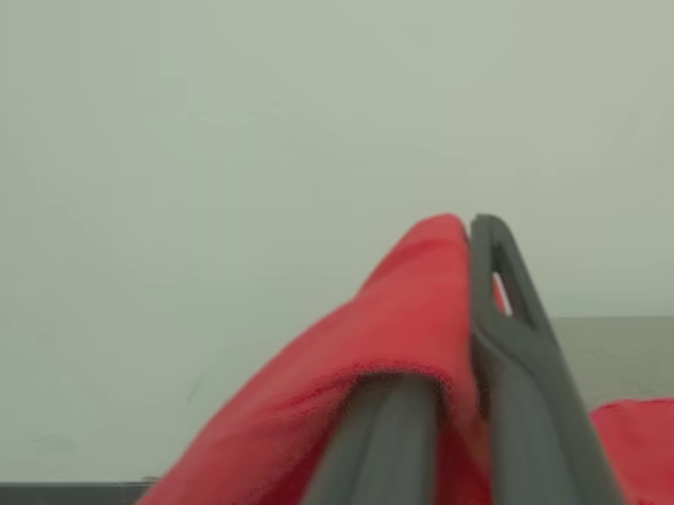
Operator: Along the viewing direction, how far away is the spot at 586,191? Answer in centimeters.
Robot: 62.5 cm
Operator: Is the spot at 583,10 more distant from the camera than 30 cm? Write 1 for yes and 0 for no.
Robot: 1
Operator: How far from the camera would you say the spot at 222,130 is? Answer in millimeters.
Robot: 642 mm
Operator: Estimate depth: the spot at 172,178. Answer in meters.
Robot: 0.669 m
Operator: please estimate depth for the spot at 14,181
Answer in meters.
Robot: 0.688 m
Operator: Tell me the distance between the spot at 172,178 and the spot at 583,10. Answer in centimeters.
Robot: 43.2 cm
